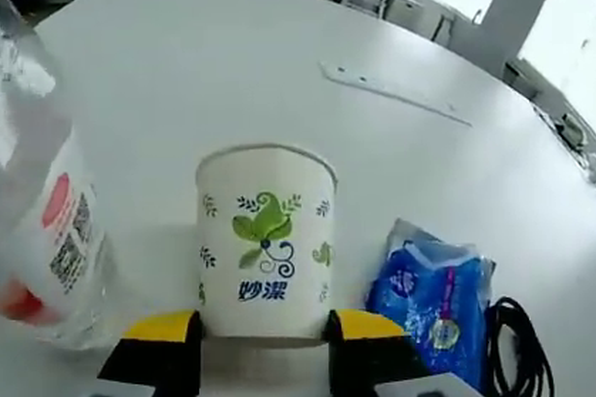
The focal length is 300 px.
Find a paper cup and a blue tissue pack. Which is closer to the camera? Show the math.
Paper cup: at (266, 194), depth: about 9.6 cm
Blue tissue pack: at (431, 286), depth: about 15.1 cm
Depths: 9.6 < 15.1
Closer to the camera: paper cup
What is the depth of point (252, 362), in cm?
13.0
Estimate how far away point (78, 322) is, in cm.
7.8
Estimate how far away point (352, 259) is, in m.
0.187
